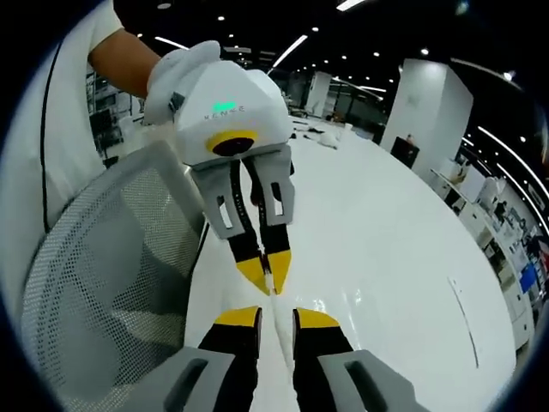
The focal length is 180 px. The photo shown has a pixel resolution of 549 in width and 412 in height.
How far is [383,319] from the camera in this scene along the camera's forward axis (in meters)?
0.215

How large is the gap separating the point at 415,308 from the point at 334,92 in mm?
5333

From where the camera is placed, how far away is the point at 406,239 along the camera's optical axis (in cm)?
37.9

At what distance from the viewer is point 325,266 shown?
0.283 meters

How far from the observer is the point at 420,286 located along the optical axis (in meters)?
0.271

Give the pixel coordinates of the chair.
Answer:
[94, 283]

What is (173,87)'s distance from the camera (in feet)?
0.215

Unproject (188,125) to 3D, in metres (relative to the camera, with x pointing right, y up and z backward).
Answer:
(-0.041, 0.043, -0.069)

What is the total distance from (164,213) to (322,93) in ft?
17.387

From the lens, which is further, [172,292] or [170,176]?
[170,176]

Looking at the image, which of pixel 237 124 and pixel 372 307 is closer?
pixel 237 124

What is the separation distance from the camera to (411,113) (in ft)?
5.167

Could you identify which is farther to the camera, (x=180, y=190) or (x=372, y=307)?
(x=180, y=190)

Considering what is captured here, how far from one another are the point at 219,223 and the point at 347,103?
16.827 feet

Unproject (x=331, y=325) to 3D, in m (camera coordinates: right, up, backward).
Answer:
(0.028, -0.054, -0.077)

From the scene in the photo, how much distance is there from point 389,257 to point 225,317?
361 millimetres

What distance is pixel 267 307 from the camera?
21.6cm

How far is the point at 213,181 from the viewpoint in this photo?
0.134m
